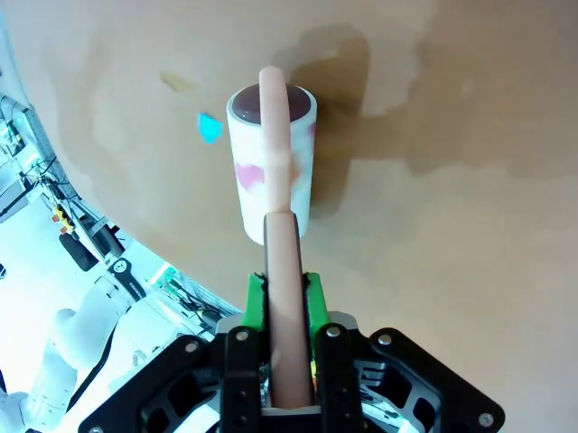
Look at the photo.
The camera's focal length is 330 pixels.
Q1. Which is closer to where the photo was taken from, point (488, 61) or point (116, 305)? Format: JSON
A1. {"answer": "point (488, 61)"}

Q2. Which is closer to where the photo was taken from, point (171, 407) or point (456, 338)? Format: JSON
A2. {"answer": "point (171, 407)"}

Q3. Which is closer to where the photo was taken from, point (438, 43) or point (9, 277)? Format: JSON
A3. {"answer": "point (438, 43)"}

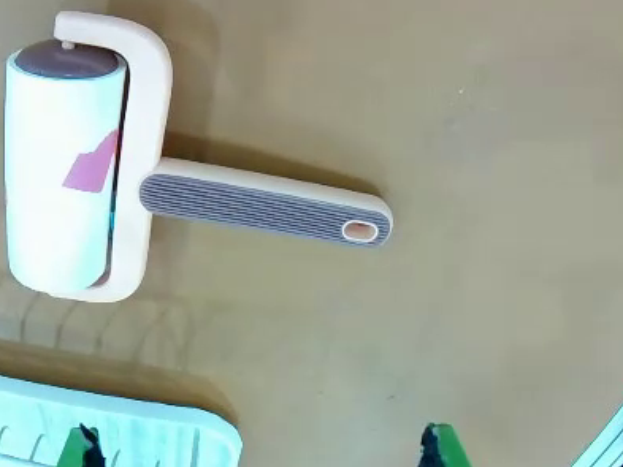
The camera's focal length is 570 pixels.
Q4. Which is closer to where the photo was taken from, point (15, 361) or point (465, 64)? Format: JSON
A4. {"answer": "point (465, 64)"}

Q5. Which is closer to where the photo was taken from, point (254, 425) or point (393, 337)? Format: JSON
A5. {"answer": "point (393, 337)"}

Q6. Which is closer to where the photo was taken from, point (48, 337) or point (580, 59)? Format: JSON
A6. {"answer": "point (580, 59)"}

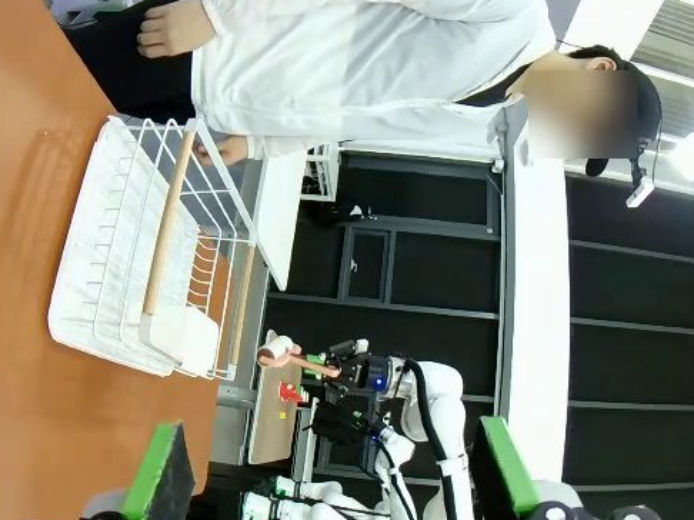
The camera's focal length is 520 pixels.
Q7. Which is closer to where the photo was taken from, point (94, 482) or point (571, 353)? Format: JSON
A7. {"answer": "point (94, 482)"}

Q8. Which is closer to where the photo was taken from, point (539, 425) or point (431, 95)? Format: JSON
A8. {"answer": "point (431, 95)"}

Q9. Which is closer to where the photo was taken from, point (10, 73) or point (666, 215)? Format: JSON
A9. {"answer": "point (10, 73)"}

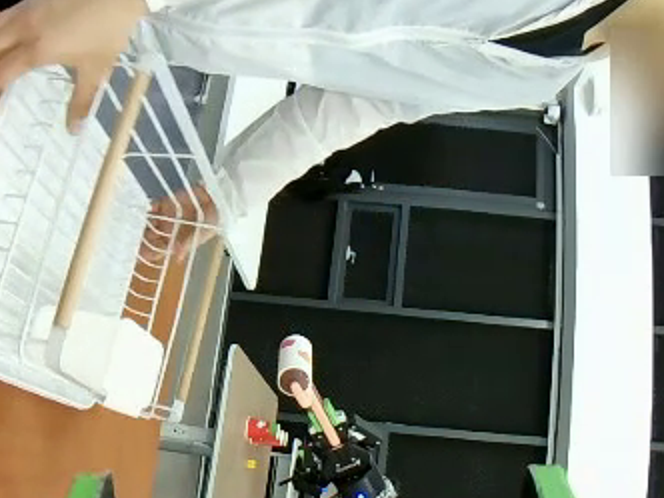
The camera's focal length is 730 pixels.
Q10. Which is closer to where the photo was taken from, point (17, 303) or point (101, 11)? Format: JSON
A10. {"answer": "point (101, 11)"}

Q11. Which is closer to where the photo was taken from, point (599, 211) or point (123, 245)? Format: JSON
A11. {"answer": "point (123, 245)"}

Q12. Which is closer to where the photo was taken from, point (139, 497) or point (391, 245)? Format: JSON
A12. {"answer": "point (139, 497)"}

